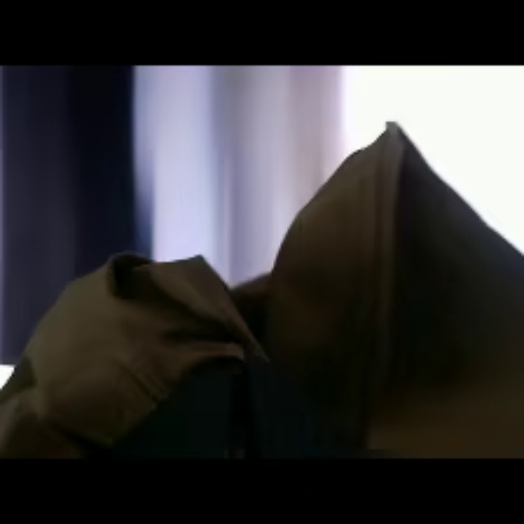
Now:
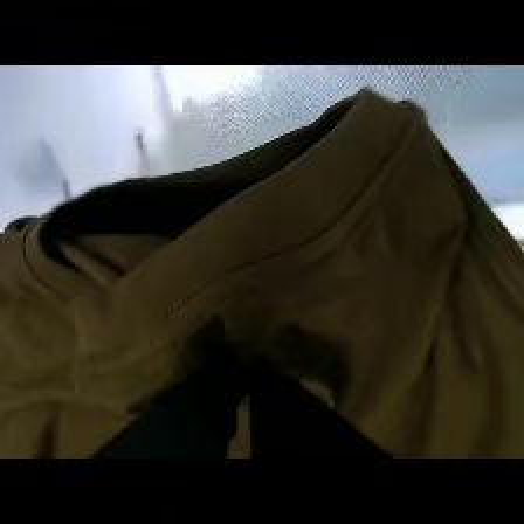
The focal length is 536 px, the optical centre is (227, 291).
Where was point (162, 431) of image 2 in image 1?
on the gripper
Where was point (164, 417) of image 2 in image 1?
on the gripper
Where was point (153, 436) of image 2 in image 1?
on the gripper
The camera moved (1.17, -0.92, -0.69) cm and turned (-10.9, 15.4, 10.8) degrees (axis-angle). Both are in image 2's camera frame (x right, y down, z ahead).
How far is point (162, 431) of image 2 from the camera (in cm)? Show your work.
Match in image 1: it moves with the camera, so can't triangulate
Estimated depth ~ 10.9 cm
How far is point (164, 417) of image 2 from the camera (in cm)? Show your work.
Match in image 1: it moves with the camera, so can't triangulate
Estimated depth ~ 11.5 cm
